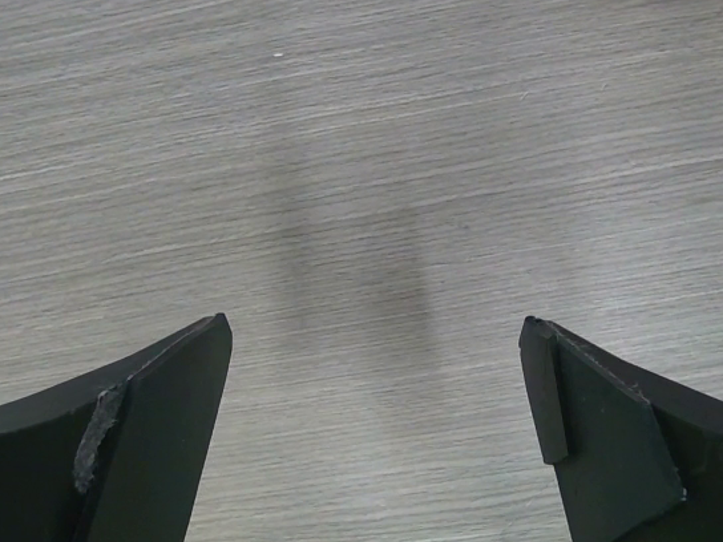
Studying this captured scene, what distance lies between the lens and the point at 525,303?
0.254 meters

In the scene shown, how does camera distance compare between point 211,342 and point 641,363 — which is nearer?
point 211,342

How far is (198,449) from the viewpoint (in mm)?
128

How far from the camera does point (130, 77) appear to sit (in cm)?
27.1

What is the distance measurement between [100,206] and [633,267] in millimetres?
272

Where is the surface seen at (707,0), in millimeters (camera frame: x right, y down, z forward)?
(168, -132, 243)

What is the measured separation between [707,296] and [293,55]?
9.38 inches

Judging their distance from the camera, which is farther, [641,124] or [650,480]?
[641,124]

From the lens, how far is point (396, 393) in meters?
0.262

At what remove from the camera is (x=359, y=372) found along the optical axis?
26.3 centimetres

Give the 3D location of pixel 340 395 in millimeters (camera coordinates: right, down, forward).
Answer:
(-10, 63, 264)

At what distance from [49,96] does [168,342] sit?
222 mm

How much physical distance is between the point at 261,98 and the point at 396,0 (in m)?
0.084

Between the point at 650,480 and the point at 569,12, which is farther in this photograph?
the point at 569,12

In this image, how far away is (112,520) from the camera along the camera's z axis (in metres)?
0.088

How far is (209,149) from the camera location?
268 millimetres

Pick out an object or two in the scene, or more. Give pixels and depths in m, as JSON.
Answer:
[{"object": "table", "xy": [356, 112], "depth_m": 0.260}]

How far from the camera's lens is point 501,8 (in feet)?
0.828
